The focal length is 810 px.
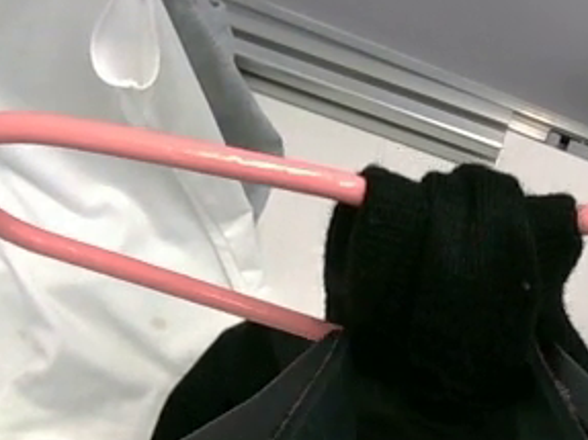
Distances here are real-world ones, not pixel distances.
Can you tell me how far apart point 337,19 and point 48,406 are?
38.2cm

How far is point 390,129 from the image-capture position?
0.629 m

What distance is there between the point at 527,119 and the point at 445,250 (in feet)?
1.816

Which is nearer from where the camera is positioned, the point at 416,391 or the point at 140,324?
the point at 416,391

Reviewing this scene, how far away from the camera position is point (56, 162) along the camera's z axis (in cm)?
53.6

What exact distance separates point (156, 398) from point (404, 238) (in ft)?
1.415

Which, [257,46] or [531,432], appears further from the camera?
[257,46]

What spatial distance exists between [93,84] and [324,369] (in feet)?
1.251

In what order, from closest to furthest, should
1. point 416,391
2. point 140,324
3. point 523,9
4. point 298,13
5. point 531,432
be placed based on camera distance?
point 531,432, point 416,391, point 140,324, point 523,9, point 298,13

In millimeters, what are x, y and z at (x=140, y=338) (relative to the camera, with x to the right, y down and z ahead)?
(-97, 78, 545)

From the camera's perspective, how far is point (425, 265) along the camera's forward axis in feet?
0.447

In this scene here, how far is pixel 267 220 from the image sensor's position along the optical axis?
60.7 cm

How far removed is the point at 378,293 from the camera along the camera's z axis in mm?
141

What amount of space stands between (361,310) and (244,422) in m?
0.047

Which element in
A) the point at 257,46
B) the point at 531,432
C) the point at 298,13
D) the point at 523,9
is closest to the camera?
the point at 531,432

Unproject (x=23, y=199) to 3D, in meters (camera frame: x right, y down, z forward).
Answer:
(-0.166, -0.012, 0.543)

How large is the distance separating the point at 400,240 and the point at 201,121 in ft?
1.176

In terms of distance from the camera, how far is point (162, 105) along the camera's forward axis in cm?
46.8

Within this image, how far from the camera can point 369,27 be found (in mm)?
686

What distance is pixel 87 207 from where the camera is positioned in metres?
0.547

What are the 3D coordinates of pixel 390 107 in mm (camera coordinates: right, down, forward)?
(74, -85, 612)

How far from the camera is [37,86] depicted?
0.496m
